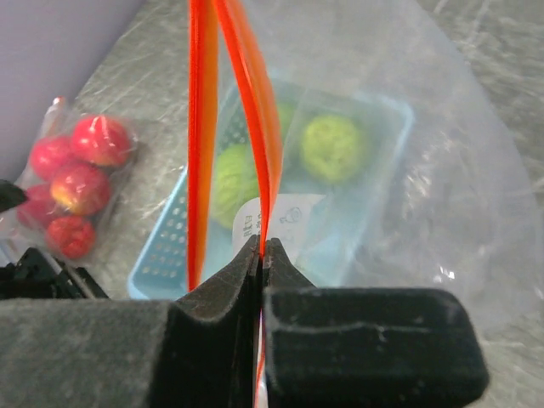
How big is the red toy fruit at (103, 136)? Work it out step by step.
Real size ~ 7.0 cm
Edges: (94, 163), (110, 117)
Apparent size = sqrt((110 - 94)**2 + (163 - 117)**2) = 49 px
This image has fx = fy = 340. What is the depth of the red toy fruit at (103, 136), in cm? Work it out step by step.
Depth = focal length * real size / apparent size = 340 * 7.0 / 49 = 48.6 cm
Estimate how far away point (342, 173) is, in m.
0.352
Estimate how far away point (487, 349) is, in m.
0.308
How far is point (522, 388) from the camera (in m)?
0.293
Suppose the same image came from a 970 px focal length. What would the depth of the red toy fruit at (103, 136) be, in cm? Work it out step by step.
Depth = focal length * real size / apparent size = 970 * 7.0 / 49 = 138.6 cm
